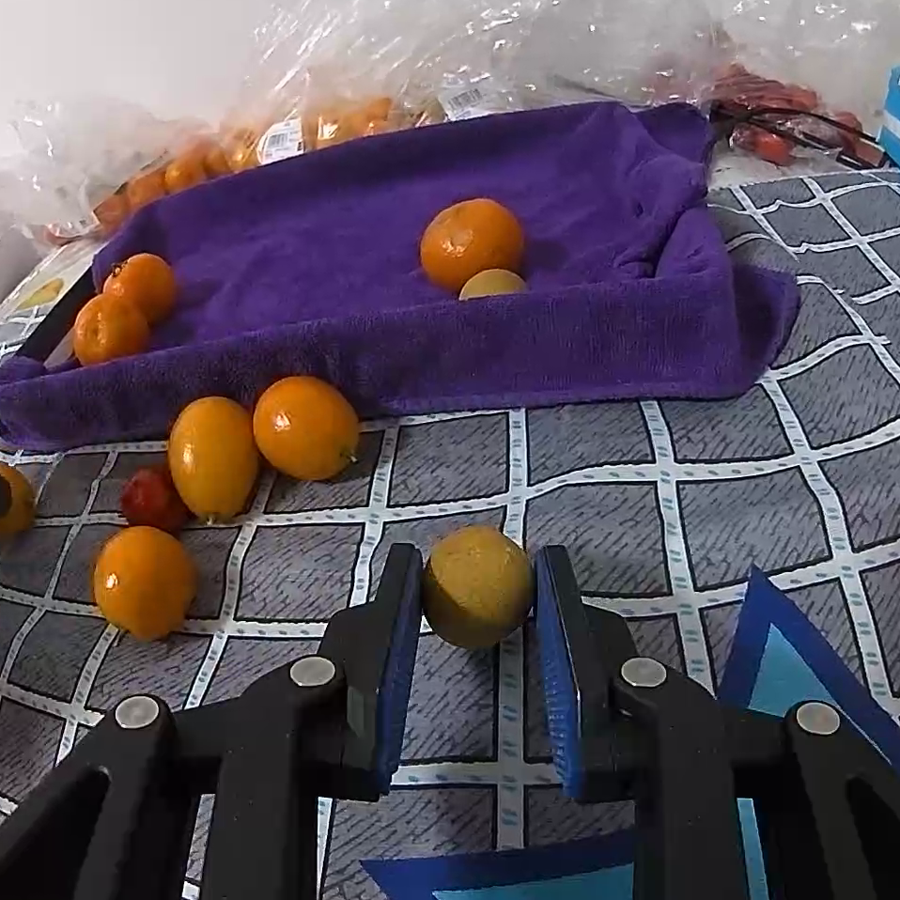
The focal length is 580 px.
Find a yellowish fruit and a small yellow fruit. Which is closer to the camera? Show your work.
Yellowish fruit: pixel (479, 582), depth ~ 10.8 cm
Small yellow fruit: pixel (21, 515), depth ~ 17.9 cm
Compare the depths: 10.8 < 17.9
Answer: yellowish fruit
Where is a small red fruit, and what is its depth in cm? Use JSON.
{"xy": [150, 503], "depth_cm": 16.6}
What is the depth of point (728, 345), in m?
0.16
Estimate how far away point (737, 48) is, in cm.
33.2
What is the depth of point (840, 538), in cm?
12.4
